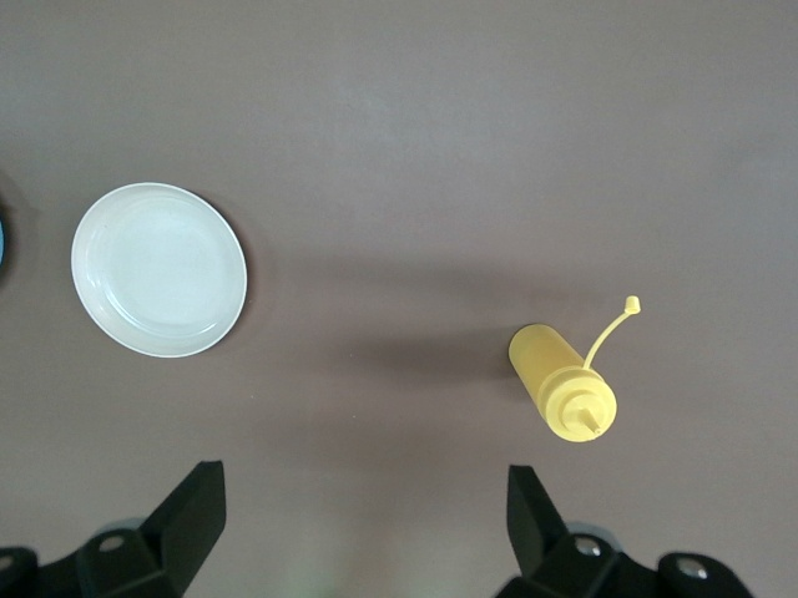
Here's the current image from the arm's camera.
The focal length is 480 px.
For the cream plate at 158,268, the width is twenty centimetres.
When the yellow squeeze bottle at 575,399 and the cream plate at 158,268 are compared by camera distance, the farther is the cream plate.
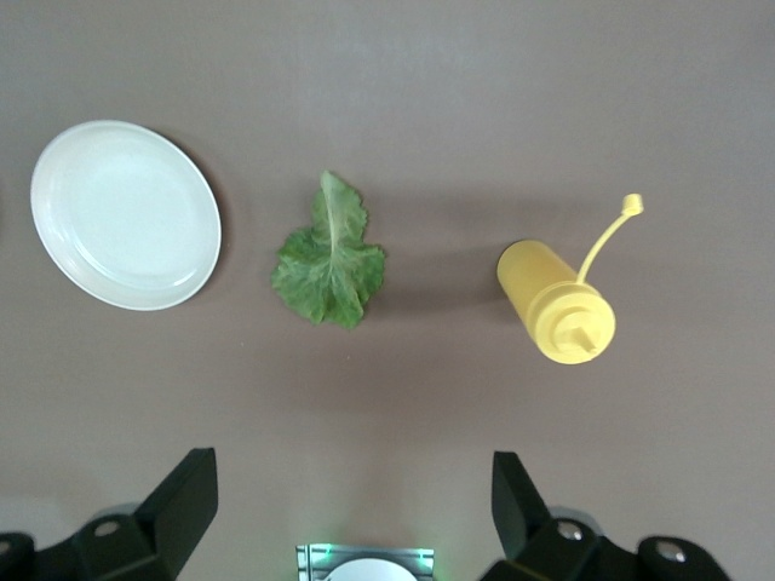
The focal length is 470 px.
For the leaf at 327,275, the width is eleven centimetres.
When the leaf at 327,275 and the yellow squeeze bottle at 563,311 are compared by camera distance, the farther is the leaf.
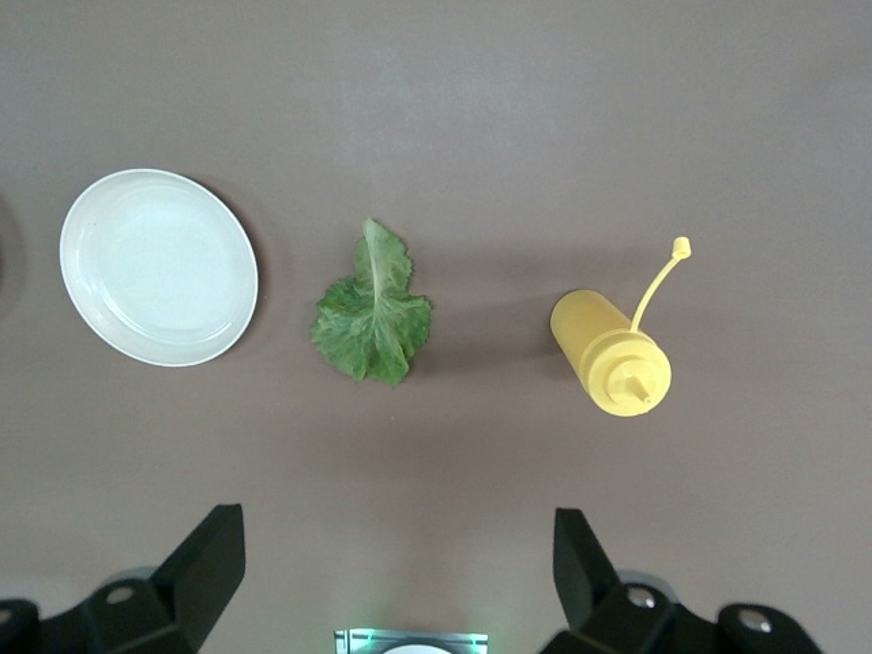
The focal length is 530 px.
When the leaf at 371,326 and the yellow squeeze bottle at 621,368 are compared by camera distance, the farther is the leaf.
